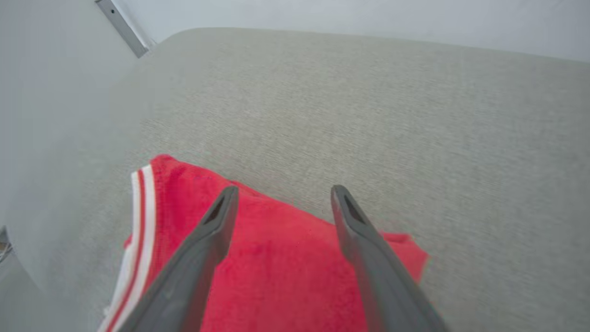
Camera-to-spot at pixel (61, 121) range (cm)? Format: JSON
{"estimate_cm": 64.3}
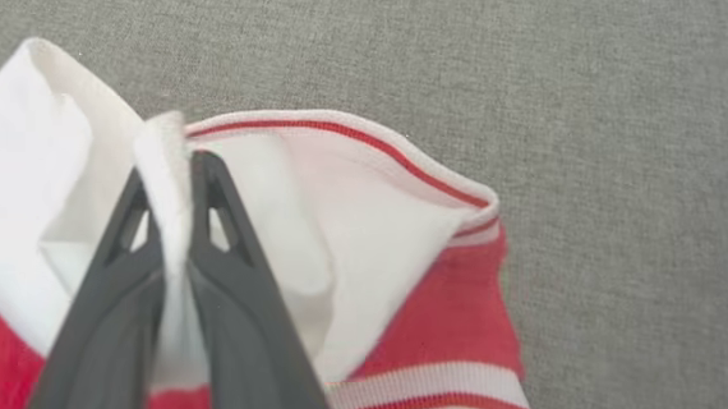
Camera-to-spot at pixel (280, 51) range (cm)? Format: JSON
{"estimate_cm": 21.0}
